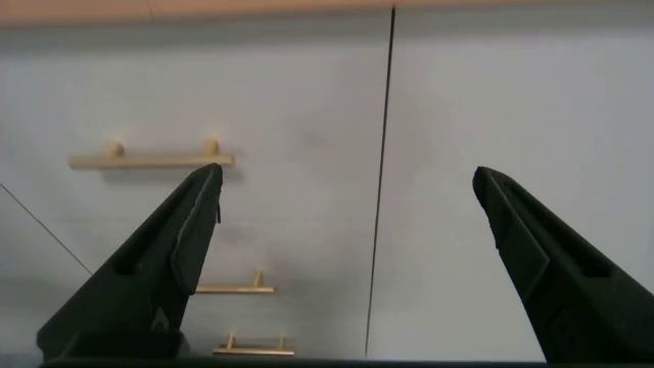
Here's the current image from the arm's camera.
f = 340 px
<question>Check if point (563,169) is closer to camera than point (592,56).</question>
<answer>no</answer>
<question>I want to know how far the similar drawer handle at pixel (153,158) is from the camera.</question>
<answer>0.293 metres</answer>
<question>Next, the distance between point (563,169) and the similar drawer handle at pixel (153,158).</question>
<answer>0.412 metres</answer>
